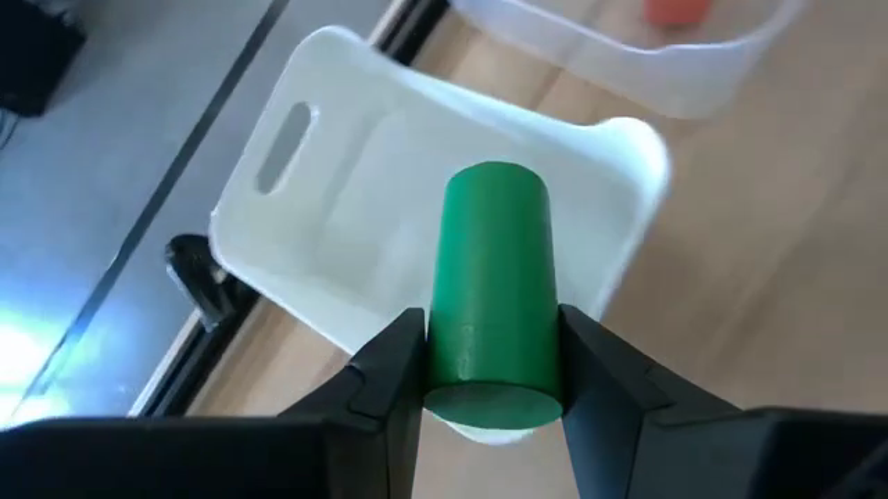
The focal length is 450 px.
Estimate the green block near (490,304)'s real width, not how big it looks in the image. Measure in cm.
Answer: 2.6
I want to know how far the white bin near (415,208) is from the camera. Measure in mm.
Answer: 286
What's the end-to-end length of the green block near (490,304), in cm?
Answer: 6.2
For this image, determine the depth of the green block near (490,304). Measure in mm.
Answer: 91
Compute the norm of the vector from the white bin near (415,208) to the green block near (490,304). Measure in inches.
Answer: 7.9
